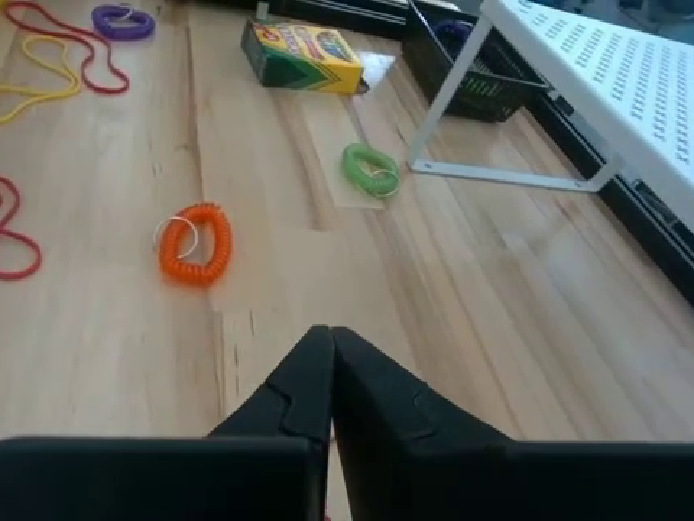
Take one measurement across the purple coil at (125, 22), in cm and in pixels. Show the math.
Real size ≈ 5.2 cm
Edges: (93, 22), (153, 22)
Size in pixels = 153 - 93 = 60 px
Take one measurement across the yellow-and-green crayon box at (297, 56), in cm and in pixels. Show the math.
Real size ≈ 10.7 cm
Edges: (245, 51), (360, 62)
Size in pixels = √((360 - 245)² + (62 - 51)²) = 116 px
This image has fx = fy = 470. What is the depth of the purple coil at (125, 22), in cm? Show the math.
Distance = focal length × real size / size in pixels = 470 × 5.2 / 60 = 40.7 cm
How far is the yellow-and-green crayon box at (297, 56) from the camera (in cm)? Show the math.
Distance = focal length × real size / size in pixels = 470 × 10.7 / 116 = 43.4 cm
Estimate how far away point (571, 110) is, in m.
0.511
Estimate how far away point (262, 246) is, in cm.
29.0
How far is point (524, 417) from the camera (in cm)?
25.9
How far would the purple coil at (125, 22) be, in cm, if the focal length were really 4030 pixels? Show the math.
Distance = focal length × real size / size in pixels = 4030 × 5.2 / 60 = 349.3 cm
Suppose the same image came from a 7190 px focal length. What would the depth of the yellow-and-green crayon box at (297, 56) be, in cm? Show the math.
Distance = focal length × real size / size in pixels = 7190 × 10.7 / 116 = 663.2 cm
